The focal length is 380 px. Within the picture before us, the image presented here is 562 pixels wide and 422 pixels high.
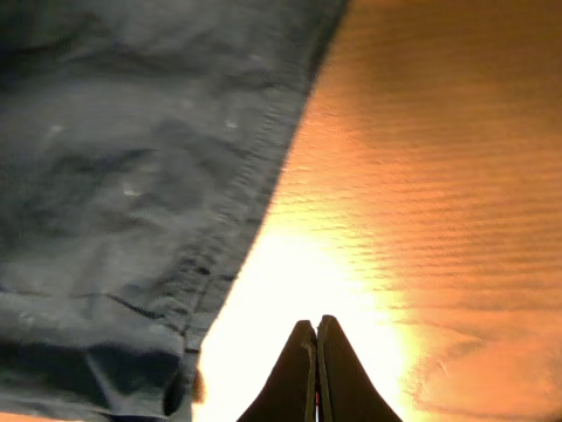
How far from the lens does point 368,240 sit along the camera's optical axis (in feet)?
0.666

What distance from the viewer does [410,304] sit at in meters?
0.206

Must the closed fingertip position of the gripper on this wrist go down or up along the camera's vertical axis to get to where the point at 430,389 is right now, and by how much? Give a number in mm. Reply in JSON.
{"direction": "down", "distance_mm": 69}

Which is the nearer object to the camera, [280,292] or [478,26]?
[478,26]

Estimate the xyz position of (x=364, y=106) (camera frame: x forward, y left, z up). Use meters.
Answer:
(0.191, -0.043, 0.054)

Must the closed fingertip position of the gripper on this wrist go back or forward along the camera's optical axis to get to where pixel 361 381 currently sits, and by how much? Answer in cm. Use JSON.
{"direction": "back", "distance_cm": 3.2}

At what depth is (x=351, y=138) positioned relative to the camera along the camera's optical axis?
0.195m

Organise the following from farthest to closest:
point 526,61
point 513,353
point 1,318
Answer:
point 1,318, point 513,353, point 526,61

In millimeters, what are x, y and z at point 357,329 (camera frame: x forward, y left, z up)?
(213, -44, -68)

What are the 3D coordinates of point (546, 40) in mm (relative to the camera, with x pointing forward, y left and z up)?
(172, -129, 83)

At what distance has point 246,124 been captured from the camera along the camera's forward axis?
7.95 inches

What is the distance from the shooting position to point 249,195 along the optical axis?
0.208 m

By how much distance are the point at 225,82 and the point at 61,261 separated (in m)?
0.142

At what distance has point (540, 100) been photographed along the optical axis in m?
0.177

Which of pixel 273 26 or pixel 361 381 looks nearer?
pixel 361 381

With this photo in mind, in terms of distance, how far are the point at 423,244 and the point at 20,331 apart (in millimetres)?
248

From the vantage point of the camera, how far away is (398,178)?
19.5 cm

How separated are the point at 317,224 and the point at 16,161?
0.173m

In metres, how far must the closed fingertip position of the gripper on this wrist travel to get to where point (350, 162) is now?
0.122

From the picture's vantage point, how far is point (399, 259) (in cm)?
20.2

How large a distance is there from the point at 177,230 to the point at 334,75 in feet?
0.392

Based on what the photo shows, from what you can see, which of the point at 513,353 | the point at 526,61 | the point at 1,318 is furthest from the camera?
the point at 1,318

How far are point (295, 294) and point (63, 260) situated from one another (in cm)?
13.7

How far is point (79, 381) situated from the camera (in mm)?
245

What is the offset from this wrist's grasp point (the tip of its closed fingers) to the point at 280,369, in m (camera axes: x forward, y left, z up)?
(-0.027, 0.008, 0.006)

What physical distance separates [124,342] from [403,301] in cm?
16.7
